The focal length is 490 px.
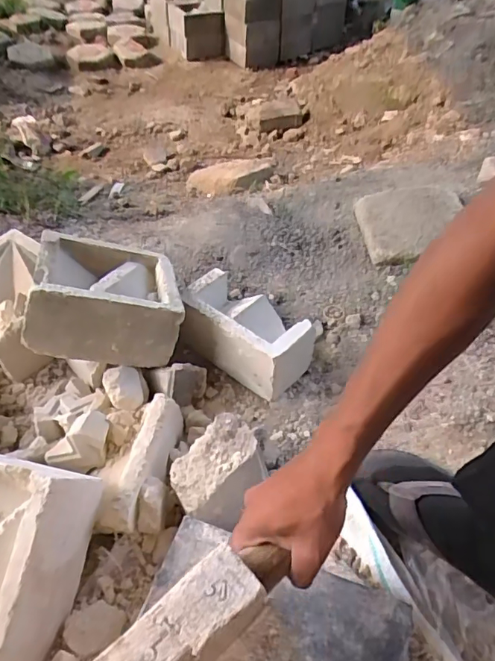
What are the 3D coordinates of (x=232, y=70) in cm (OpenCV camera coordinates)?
(-6.9, -118.0, 223.2)

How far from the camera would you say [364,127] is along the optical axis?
5.729ft

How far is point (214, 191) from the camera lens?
1398mm

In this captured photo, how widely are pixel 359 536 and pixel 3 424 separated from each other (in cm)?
51.4

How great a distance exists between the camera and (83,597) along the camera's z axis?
21.73 inches

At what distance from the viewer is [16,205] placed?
1048 millimetres

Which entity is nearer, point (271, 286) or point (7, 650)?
point (7, 650)

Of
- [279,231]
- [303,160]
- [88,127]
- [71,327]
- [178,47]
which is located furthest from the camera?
[178,47]

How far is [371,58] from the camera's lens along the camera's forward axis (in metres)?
1.791

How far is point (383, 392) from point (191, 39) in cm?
220.2

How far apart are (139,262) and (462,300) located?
21.51 inches

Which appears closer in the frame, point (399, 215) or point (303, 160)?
point (399, 215)

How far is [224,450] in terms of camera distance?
58.5 centimetres

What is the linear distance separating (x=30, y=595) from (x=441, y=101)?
1644 mm

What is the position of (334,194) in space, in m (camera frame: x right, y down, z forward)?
(0.204, -0.319, 1.152)

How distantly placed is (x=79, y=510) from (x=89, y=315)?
24.7 centimetres

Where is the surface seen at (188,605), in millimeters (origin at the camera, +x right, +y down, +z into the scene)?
(-44, 204, 365)

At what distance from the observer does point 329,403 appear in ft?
2.414

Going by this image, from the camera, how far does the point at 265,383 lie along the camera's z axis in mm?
713

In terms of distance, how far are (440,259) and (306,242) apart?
672 millimetres

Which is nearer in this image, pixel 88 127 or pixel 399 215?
pixel 399 215

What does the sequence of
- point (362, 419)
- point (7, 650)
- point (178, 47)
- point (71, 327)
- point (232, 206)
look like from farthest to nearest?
point (178, 47) → point (232, 206) → point (71, 327) → point (7, 650) → point (362, 419)

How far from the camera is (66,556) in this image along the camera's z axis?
0.508 metres
